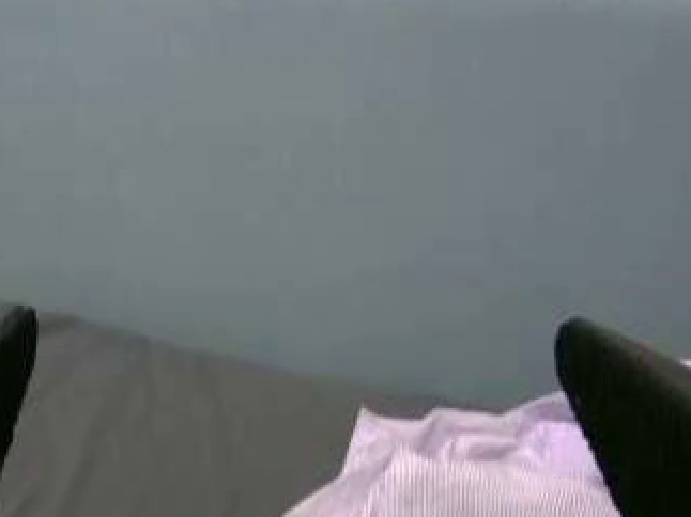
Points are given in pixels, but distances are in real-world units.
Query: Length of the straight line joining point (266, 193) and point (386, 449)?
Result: 317 mm.
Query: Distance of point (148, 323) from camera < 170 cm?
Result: Yep.
